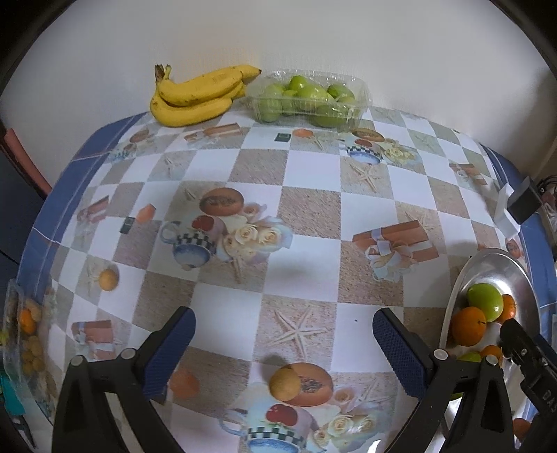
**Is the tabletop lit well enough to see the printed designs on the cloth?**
Yes, the tabletop is brightly lit and the printed designs are easy to see.

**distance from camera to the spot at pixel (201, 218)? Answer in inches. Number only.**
8.7

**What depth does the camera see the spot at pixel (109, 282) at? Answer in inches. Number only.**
7.0

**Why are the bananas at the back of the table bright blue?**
The bananas at the back of the table are yellow, not blue.

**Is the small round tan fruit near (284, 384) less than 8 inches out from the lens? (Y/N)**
Y

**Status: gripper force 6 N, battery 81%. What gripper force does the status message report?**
6 N

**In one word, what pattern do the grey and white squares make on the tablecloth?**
Checkered

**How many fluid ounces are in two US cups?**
Two US cups hold 16 US fluid ounces.

